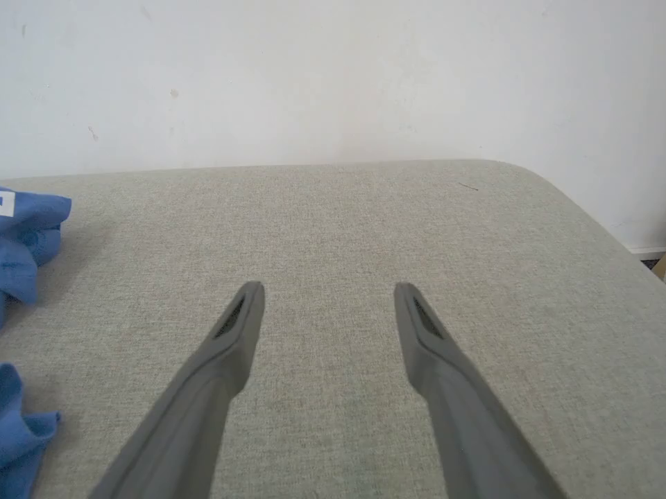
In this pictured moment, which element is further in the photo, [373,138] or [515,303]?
[373,138]

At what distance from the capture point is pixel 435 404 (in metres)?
0.076

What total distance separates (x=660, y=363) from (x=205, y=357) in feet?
0.823

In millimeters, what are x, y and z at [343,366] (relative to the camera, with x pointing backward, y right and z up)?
(-180, 5, -61)

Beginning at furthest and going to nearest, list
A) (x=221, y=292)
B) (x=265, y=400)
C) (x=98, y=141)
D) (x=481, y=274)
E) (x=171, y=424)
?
(x=98, y=141) > (x=481, y=274) > (x=221, y=292) > (x=265, y=400) > (x=171, y=424)

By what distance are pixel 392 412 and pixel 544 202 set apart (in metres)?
0.279

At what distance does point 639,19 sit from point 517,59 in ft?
0.514

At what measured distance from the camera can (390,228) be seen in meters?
0.278

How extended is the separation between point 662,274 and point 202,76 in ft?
2.946

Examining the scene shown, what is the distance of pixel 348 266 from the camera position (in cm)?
23.8

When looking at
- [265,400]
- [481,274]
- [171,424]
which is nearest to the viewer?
[171,424]

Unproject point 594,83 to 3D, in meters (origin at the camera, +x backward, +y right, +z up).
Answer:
(-0.463, 0.361, 0.230)

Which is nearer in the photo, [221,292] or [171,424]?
[171,424]

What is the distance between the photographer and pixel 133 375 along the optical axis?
0.170 m

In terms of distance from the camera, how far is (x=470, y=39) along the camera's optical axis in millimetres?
416

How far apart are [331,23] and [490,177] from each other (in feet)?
0.832

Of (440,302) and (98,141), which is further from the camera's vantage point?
(98,141)

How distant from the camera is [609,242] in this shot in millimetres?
292

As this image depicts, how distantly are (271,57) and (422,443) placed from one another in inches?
16.89

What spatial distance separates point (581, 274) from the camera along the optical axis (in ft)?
0.822

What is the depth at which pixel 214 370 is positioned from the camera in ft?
0.249

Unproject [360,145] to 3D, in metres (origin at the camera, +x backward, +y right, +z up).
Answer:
(-0.502, 0.039, 0.153)

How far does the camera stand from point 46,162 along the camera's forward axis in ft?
1.564
